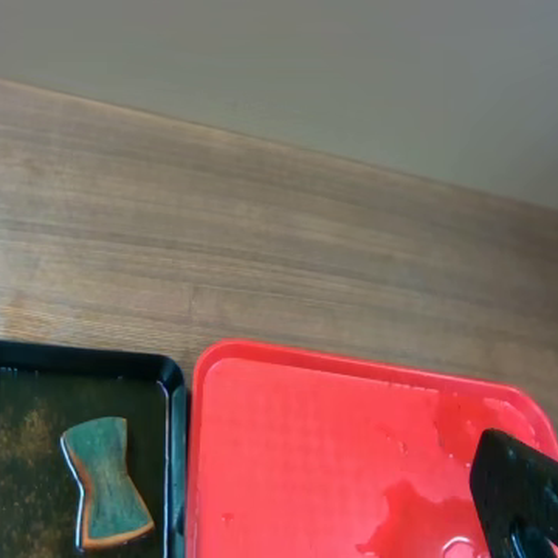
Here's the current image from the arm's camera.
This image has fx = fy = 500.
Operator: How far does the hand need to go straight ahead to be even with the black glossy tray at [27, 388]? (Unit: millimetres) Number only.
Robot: 278
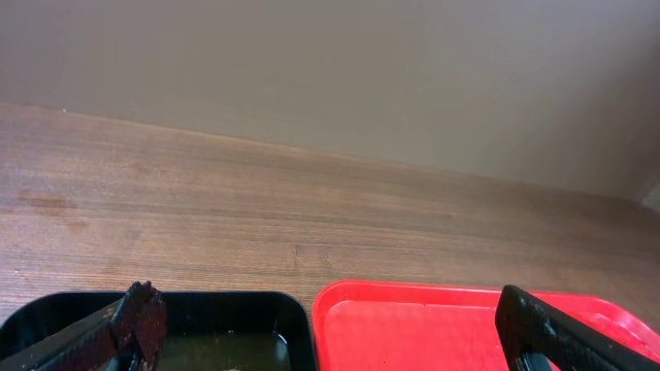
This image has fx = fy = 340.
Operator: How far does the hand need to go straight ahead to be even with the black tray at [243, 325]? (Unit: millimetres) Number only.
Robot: 120
